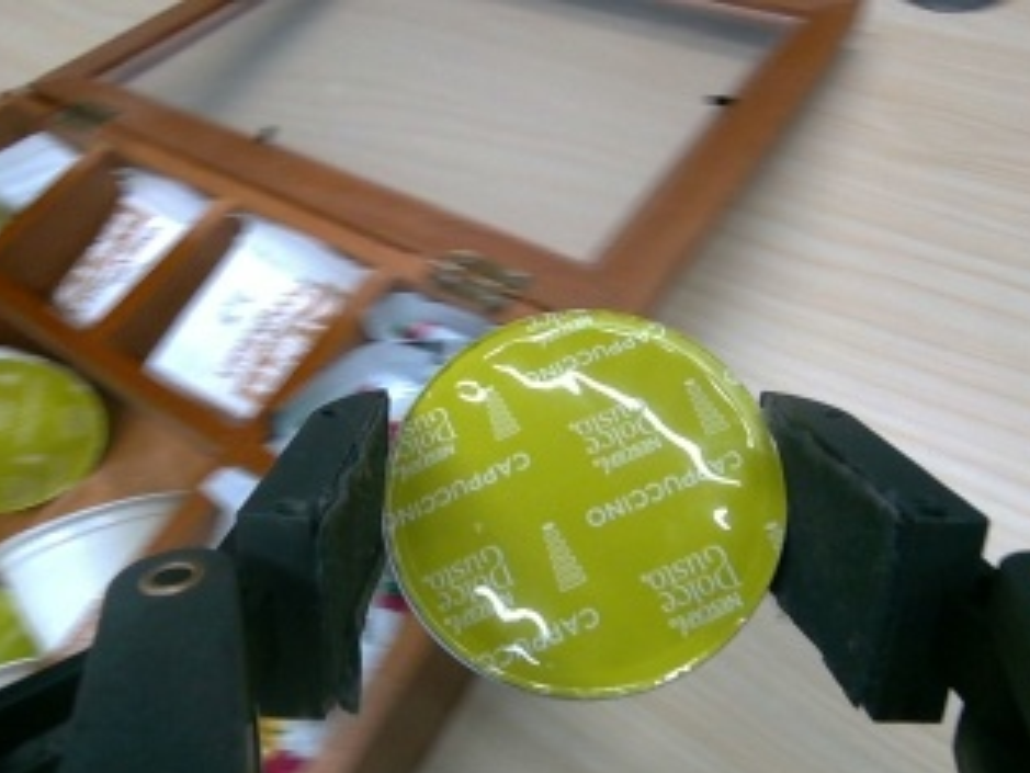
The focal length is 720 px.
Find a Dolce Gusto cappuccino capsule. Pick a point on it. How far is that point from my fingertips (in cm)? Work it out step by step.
Where the fingertips would meet: at (565, 436), depth ≈ 11.2 cm
Dolce Gusto cappuccino capsule: at (584, 508), depth ≈ 8.5 cm
Forward = object depth − fingertip depth = 8.5 − 11.2 = -2.7 cm
Right of the fingertips ≈ 0.0 cm
Down from the fingertips ≈ 0.7 cm
Total distance = √(forward² + right² + down²) = √((-2.7)² + 0.0² + 0.7²) = 2.8 cm
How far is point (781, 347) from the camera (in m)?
0.22
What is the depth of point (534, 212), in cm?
26.0
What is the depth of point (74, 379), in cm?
21.5
